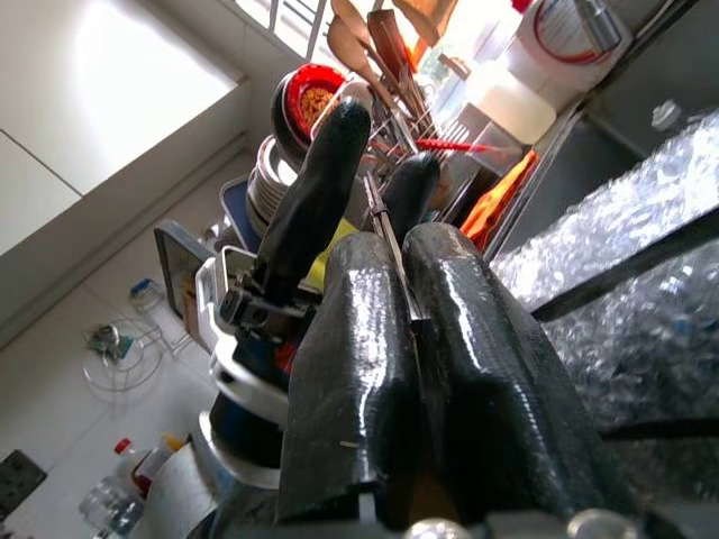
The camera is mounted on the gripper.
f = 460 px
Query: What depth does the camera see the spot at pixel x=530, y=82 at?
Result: 27.1in
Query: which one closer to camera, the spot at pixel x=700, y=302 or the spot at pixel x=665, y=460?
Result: the spot at pixel x=700, y=302
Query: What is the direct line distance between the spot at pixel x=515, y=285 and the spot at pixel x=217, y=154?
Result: 37.9in
